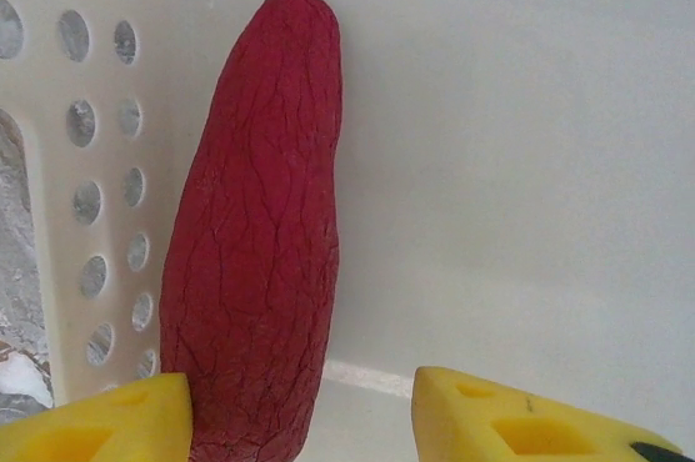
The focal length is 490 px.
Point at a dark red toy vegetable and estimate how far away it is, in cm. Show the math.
Pixel: (251, 264)
Edge pixels: (174, 232), (337, 255)
Size in the image = √((337 - 174)² + (255 - 232)²) = 165 px
True size ≈ 3.1 cm
Distance = focal length × true size / size in the image = 490 × 3.1 / 165 = 9.2 cm
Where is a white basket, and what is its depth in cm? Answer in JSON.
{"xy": [515, 171], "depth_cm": 10.7}
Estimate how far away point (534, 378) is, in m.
0.119
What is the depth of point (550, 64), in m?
0.101
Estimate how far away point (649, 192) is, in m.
0.103
